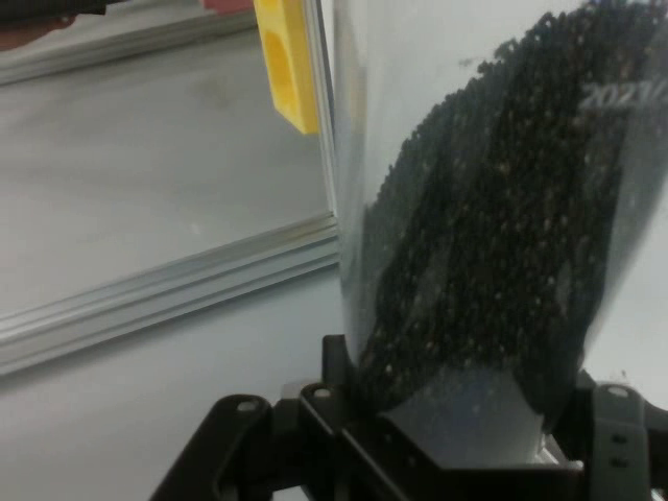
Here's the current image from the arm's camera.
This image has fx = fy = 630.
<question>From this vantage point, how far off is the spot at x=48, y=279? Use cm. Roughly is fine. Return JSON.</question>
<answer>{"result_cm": 101}</answer>
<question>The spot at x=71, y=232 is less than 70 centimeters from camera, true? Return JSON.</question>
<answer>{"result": false}</answer>
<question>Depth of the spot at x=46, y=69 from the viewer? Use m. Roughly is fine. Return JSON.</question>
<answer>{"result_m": 1.91}</answer>
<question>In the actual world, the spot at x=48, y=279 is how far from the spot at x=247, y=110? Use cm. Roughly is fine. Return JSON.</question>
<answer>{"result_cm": 69}</answer>
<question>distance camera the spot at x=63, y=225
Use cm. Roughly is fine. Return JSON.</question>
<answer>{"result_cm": 114}</answer>
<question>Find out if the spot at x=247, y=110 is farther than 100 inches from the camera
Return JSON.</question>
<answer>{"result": false}</answer>
